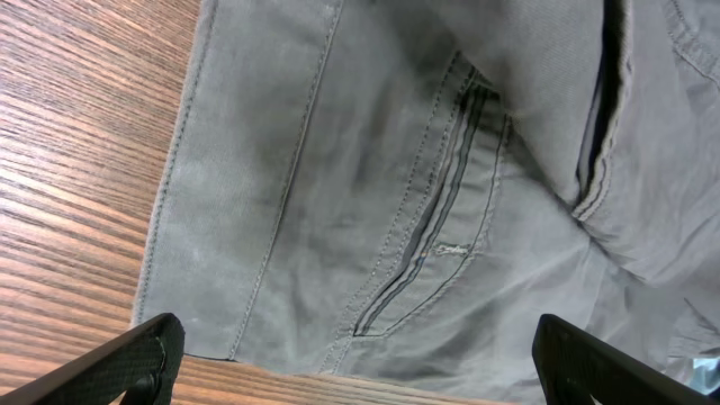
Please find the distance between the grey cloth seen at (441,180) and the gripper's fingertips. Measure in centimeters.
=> About 10cm
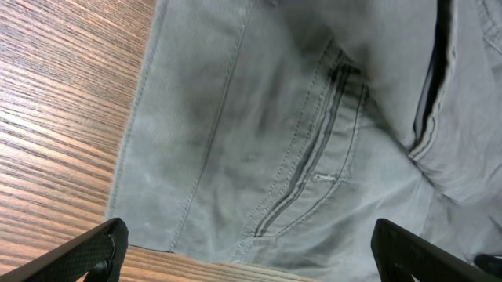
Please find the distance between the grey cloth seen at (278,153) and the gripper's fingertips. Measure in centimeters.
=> About 9cm
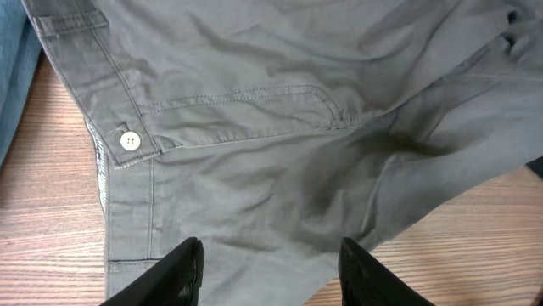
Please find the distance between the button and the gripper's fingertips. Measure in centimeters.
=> About 19cm
